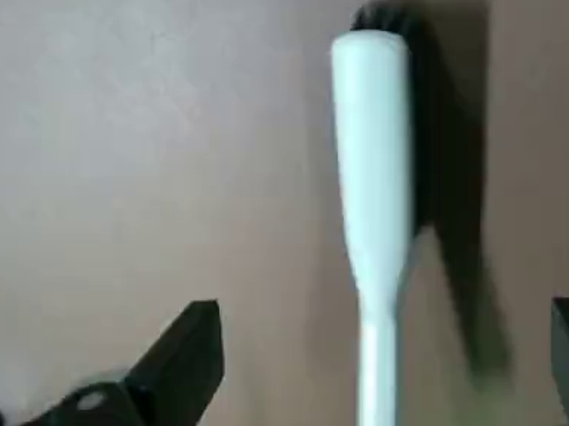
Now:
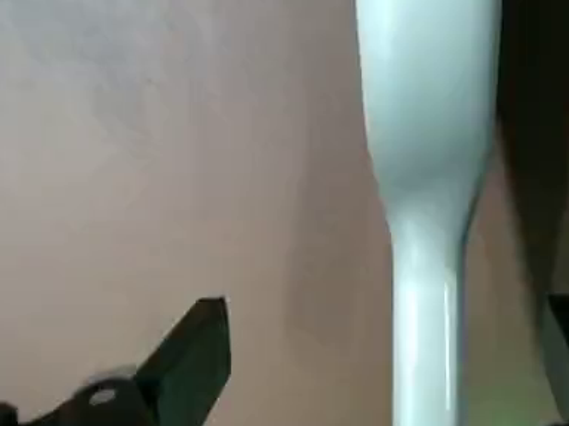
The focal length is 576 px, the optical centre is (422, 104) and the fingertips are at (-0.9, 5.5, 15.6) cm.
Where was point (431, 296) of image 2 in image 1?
[381, 334]
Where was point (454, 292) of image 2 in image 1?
[393, 332]
